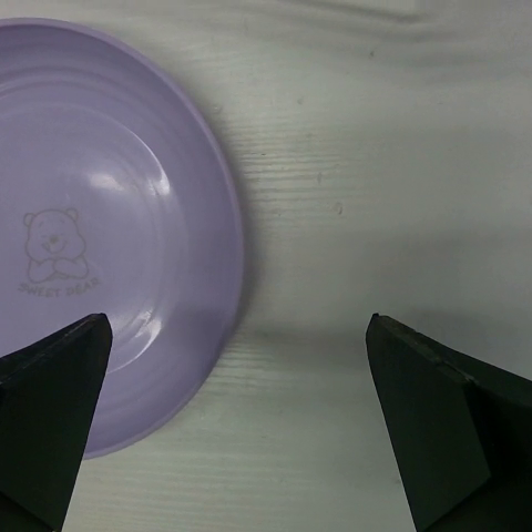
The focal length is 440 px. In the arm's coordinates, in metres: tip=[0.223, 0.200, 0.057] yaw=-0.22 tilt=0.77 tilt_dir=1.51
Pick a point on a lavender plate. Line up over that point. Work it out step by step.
Lavender plate: at (58, 182)
Where the gripper would land: (255, 298)
Error right in the picture ≈ -0.095 m
Error up in the picture ≈ 0.056 m
Picture right, in the arm's axes = (cos(yaw), sin(yaw)) = (cos(-0.22), sin(-0.22)) = (0.976, -0.218)
Picture up, in the arm's axes = (-sin(yaw), cos(yaw)) = (0.218, 0.976)
Move = error right * picture right + error up * picture up = -0.095 * (0.976, -0.218) + 0.056 * (0.218, 0.976) = (-0.081, 0.075) m
Target = tip + move = (0.223, 0.200) + (-0.081, 0.075) = (0.142, 0.275) m
Length of the move = sqrt((-0.081)^2 + 0.075^2) = 0.110 m
Already lined up (within 0.02 m)? 0.110 >= 0.02, so no
